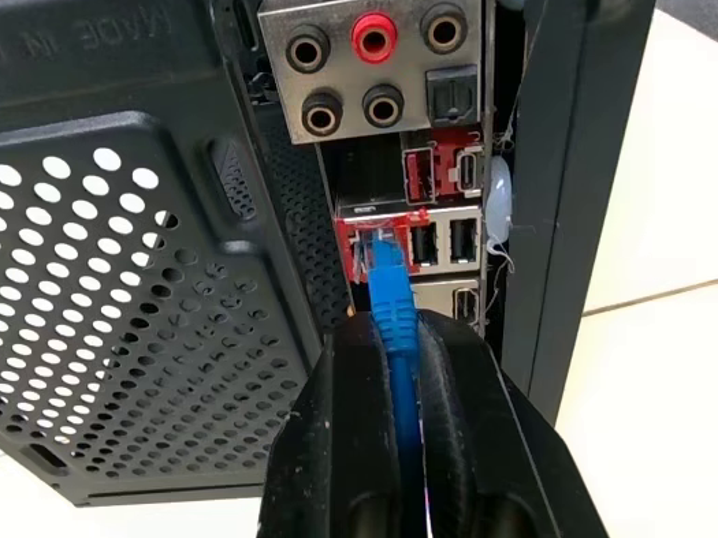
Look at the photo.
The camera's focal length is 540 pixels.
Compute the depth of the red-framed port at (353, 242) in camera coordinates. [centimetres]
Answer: 12.2 cm
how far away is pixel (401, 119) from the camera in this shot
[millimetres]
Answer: 101 mm
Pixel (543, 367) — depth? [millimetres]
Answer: 152 mm
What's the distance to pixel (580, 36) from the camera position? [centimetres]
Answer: 8.9 cm
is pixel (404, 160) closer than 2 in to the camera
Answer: no
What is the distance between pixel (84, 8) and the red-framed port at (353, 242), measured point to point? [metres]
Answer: 0.067 m
